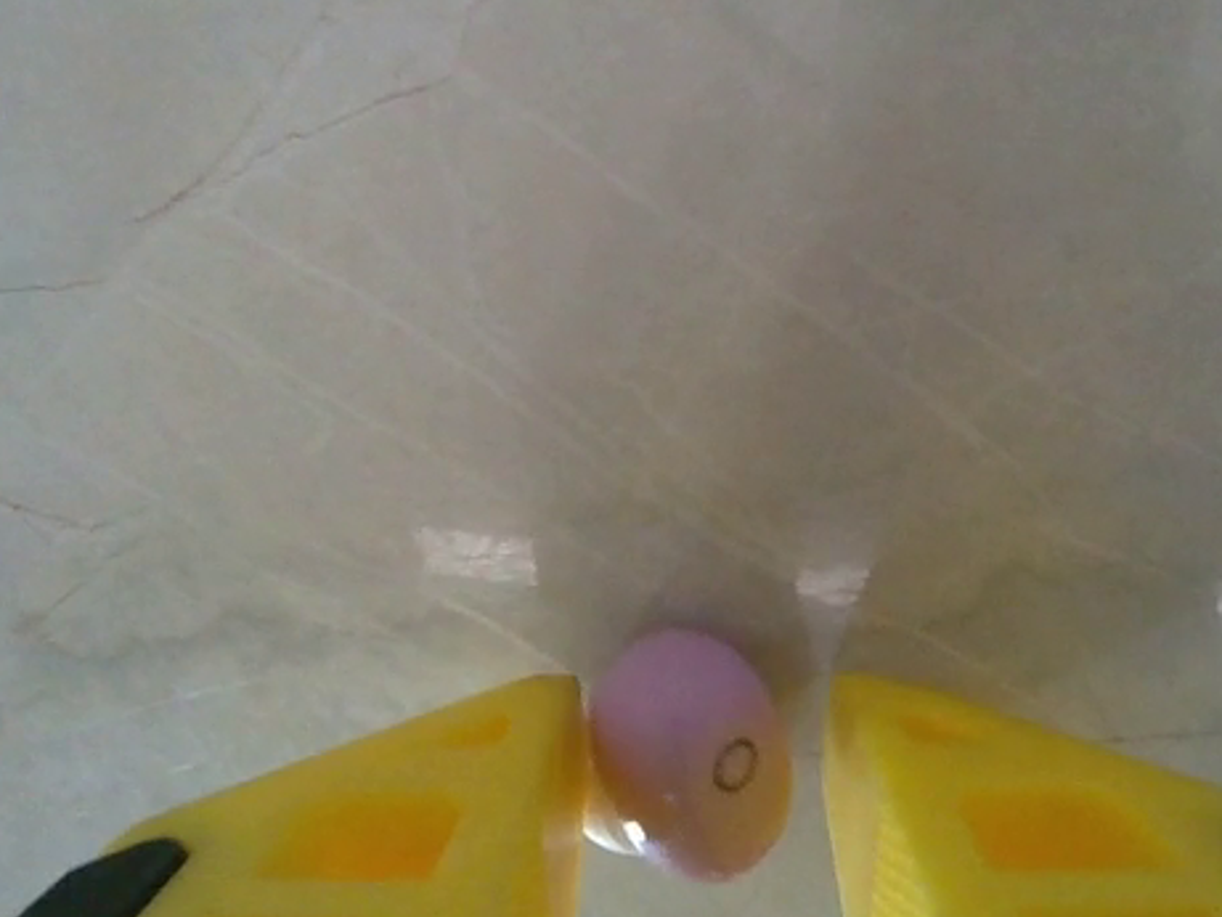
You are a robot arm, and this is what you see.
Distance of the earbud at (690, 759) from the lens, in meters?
roughly 0.082 meters
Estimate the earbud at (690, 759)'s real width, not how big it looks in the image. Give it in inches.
roughly 0.6 inches
